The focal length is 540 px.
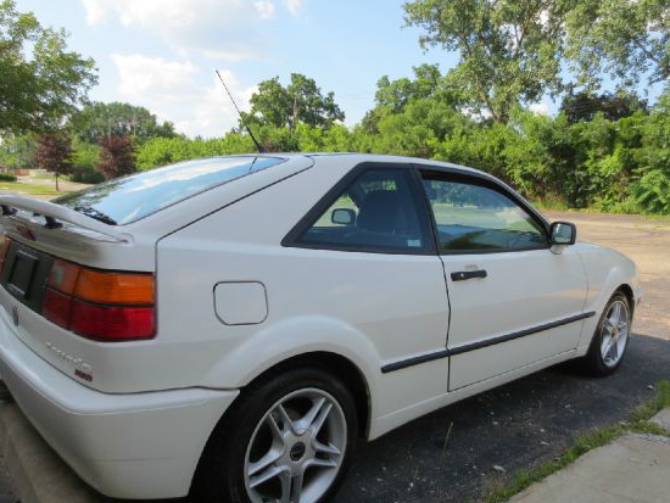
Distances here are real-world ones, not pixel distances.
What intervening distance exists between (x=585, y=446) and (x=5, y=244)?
126 inches

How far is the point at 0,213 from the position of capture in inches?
102

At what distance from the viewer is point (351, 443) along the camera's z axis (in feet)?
7.76

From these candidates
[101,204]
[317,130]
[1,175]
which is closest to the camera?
[101,204]

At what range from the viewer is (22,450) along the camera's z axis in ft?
8.05

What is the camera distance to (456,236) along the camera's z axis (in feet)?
9.65

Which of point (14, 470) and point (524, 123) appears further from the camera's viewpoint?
point (524, 123)

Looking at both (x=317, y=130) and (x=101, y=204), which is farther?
(x=317, y=130)

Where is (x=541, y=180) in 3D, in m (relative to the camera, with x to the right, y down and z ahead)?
(10.09, -3.45, 26.74)

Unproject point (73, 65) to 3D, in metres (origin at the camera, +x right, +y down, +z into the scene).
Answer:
(-11.74, -8.37, 23.96)

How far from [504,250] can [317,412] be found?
1586 millimetres

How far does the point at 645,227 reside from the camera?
61.0 ft

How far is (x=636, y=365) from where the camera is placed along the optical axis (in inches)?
178

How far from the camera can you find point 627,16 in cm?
2443

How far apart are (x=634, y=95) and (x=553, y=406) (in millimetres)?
28819

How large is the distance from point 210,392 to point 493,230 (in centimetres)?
206

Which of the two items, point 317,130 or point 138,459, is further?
point 317,130

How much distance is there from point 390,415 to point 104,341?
1.37 meters

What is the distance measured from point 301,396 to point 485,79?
116ft

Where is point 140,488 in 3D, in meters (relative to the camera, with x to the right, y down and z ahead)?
(-0.68, 0.84, 1.85)

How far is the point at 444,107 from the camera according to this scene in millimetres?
32126

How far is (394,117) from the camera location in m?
35.5

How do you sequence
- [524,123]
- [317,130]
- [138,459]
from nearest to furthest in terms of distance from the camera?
[138,459] < [524,123] < [317,130]
